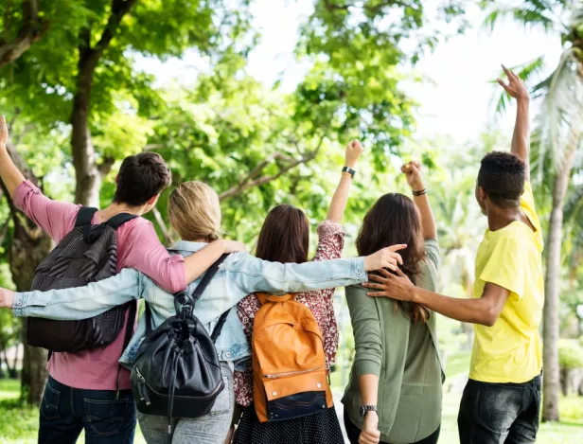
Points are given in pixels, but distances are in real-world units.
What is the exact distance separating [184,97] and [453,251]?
27.8 metres

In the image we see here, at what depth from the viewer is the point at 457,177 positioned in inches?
1656

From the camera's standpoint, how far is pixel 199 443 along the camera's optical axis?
295cm

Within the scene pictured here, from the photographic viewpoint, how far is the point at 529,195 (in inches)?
140

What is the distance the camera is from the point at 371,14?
9633 mm

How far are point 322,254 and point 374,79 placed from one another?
315 inches

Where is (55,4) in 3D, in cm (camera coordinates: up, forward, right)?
(208, 686, -225)

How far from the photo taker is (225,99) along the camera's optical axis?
13.3m

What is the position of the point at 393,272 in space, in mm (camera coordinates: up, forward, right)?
(-223, 3193, 453)

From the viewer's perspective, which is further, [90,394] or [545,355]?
[545,355]

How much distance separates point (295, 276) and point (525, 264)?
1.01 metres

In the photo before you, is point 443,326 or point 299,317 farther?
point 443,326

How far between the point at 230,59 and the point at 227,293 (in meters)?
9.31

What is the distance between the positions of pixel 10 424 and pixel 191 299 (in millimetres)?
7658

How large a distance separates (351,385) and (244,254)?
2.55 feet

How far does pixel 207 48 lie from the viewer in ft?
37.9

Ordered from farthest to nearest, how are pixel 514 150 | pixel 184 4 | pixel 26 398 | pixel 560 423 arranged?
pixel 560 423 → pixel 26 398 → pixel 184 4 → pixel 514 150

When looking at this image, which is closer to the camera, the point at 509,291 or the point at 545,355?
the point at 509,291

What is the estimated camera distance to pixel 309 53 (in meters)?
10.3

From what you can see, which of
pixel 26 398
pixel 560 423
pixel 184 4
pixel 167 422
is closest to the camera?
pixel 167 422

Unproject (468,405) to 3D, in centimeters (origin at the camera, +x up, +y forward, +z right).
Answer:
(-82, 321, 79)

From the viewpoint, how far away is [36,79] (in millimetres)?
8688

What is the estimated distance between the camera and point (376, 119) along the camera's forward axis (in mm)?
12266
